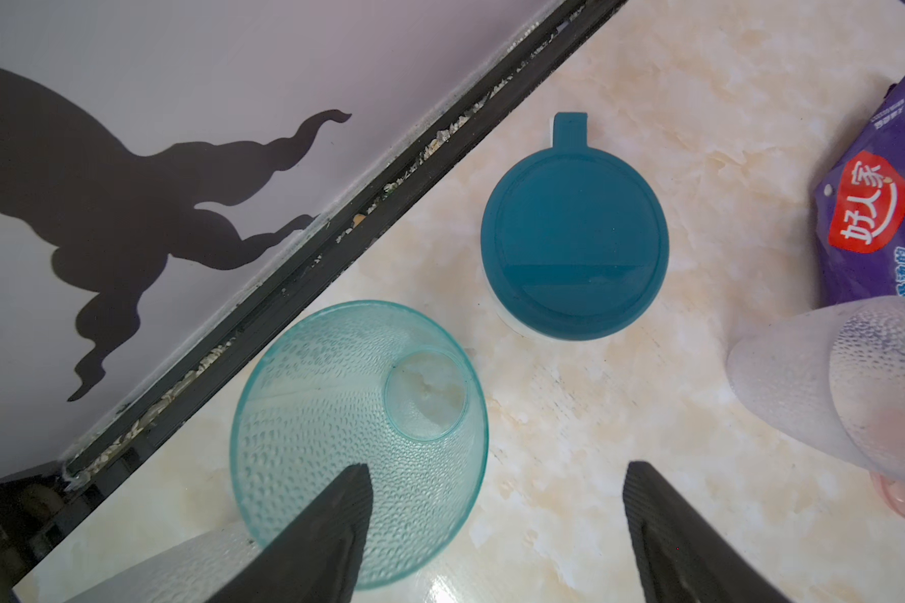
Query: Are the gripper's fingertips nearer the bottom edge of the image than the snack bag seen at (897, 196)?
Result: Yes
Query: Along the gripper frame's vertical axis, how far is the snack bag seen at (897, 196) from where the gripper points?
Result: Up 0.036 m
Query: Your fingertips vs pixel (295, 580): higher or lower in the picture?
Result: Higher
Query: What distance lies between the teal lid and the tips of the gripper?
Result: ~0.100 m
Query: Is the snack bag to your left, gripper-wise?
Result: No
